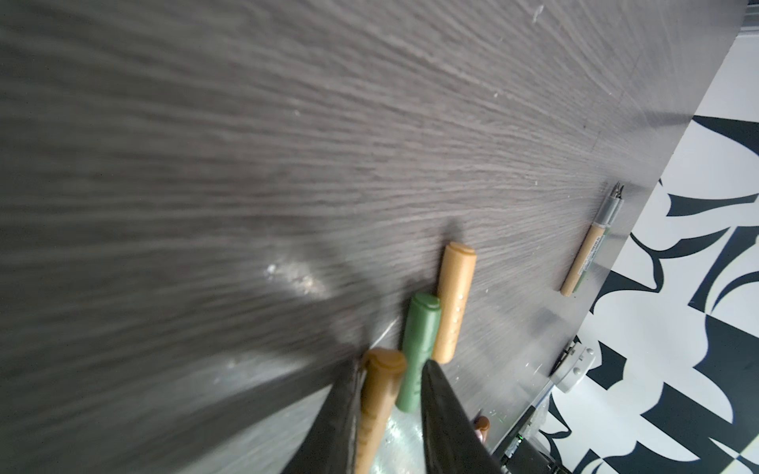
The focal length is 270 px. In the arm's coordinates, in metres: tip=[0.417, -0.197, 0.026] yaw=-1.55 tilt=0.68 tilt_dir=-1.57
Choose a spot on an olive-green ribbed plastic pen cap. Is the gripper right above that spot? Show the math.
Olive-green ribbed plastic pen cap: at (423, 318)
Going straight down, the gripper lands at: (387, 379)
Error right in the picture ≈ 0.019 m
Error up in the picture ≈ 0.015 m
Picture right, in the arm's axes = (cos(yaw), sin(yaw)) = (cos(-1.55), sin(-1.55)) = (0.021, -1.000)
Picture up, in the arm's axes = (-sin(yaw), cos(yaw)) = (1.000, 0.021)
Move = error right × picture right + error up × picture up = 0.019 × (0.021, -1.000) + 0.015 × (1.000, 0.021) = (0.015, -0.019) m
New position = tip + move = (0.417, -0.197) + (0.015, -0.019) = (0.432, -0.216) m
Distance to move = √(0.015² + (-0.019)²) = 0.024 m
Lined up (within 0.02 m)? 0.024 ≥ 0.02, so no
